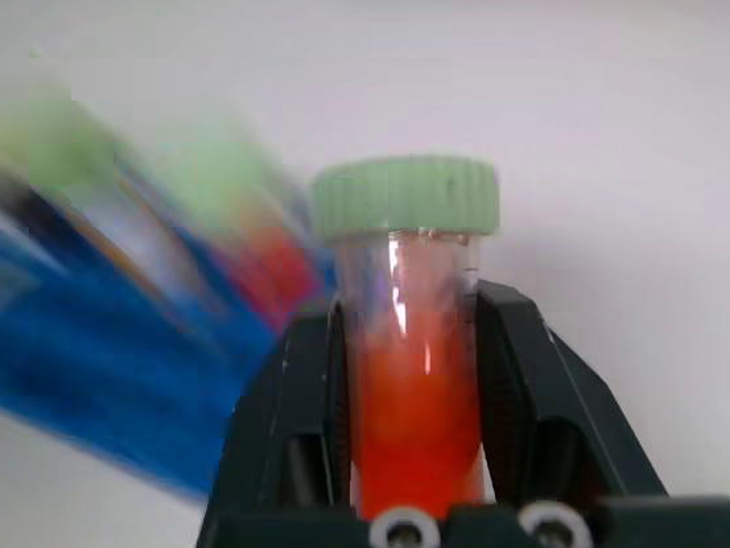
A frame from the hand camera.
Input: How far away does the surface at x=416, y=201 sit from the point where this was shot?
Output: 3.2 in
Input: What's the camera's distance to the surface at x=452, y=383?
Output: 3.4 in
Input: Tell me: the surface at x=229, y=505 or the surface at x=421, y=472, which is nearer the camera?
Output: the surface at x=229, y=505
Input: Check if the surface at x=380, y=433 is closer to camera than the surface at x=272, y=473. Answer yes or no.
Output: no
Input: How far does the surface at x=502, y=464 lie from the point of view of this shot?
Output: 3.0 in
